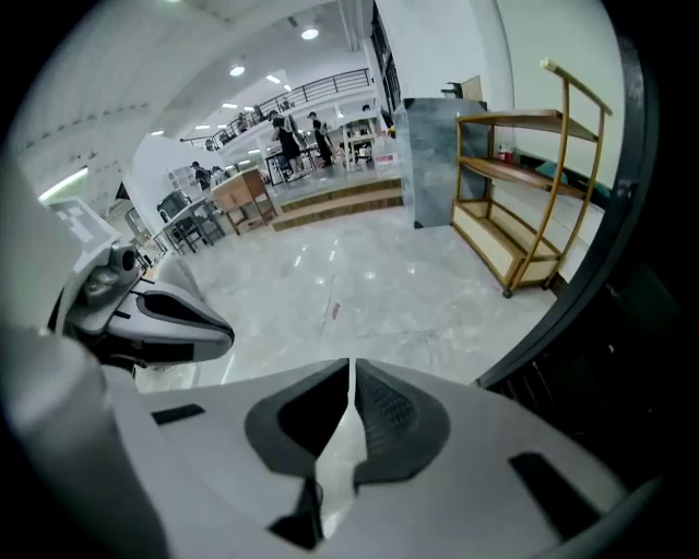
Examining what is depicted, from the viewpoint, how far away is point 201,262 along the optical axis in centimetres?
187.4

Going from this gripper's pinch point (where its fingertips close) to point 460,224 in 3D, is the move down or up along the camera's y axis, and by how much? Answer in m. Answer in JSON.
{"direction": "up", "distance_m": 0.402}

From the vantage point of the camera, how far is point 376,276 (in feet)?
2.81

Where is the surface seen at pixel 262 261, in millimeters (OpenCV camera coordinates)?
(-777, -152, 1315)

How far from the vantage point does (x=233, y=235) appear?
7.829ft

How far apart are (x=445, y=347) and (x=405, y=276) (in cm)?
39.5

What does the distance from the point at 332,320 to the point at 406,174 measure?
1.13 meters

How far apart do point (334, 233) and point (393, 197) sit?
70.8cm

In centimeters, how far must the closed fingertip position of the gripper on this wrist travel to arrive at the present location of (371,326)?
56.0

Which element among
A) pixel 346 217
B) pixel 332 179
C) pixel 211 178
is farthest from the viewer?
pixel 211 178

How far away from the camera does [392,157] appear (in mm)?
1568

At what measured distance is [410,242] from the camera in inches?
40.25

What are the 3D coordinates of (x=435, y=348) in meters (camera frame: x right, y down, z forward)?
(0.285, 0.243, 0.517)

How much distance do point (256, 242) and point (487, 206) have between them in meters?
2.21

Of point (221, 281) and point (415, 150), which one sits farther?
point (221, 281)

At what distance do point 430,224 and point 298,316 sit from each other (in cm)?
106.4

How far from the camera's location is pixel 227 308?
0.94m

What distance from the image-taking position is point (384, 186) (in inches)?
68.16

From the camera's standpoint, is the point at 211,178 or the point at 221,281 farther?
the point at 211,178

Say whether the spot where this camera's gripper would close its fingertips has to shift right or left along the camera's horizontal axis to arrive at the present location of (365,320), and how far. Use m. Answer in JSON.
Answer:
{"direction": "right", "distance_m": 0.058}

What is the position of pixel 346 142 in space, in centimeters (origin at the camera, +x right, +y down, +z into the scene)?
(-8.9, -190.9, 192.1)

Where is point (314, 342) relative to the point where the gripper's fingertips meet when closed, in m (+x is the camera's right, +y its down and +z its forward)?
(-0.153, 0.206, 0.537)

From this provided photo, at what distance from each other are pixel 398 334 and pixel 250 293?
96.0 cm

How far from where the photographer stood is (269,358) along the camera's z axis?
619mm

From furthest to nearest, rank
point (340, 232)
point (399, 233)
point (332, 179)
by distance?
point (332, 179) → point (340, 232) → point (399, 233)

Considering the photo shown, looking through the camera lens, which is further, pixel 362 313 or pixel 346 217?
pixel 346 217

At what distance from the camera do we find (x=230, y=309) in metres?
0.92
